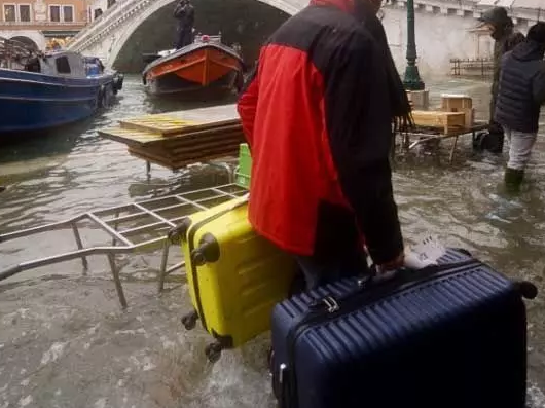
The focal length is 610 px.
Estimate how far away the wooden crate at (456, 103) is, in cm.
739.8
